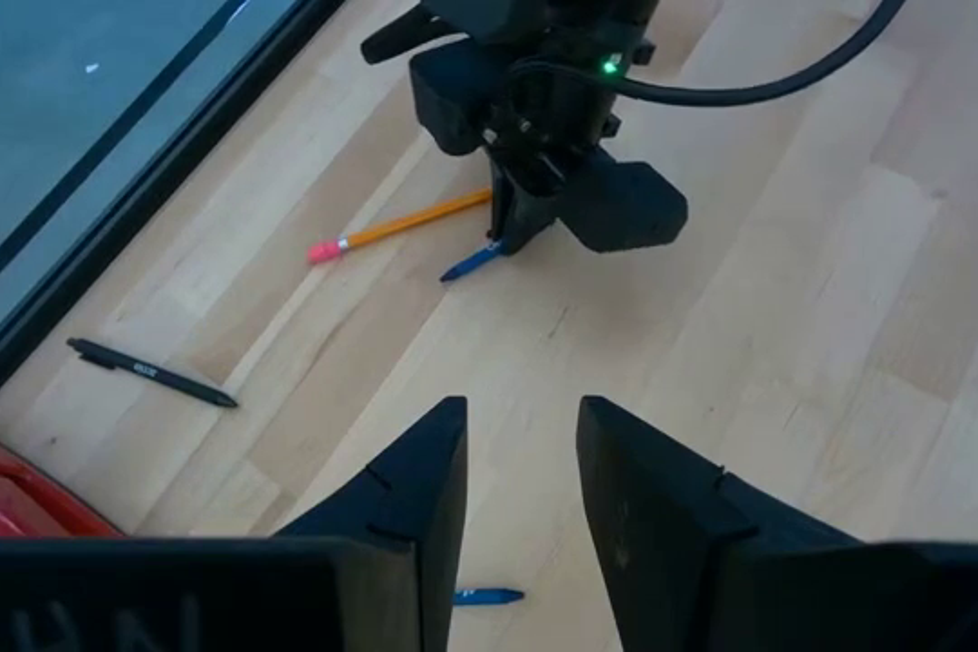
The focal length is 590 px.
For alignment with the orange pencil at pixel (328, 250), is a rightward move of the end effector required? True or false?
false
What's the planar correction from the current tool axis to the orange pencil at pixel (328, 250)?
left by 11.1 cm, down by 3.3 cm
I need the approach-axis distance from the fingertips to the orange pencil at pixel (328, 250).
31.4 cm
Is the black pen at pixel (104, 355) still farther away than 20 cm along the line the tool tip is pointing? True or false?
true
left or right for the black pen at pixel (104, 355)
left
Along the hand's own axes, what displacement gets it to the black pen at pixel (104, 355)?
left by 26.8 cm, down by 10.1 cm, forward by 28.1 cm
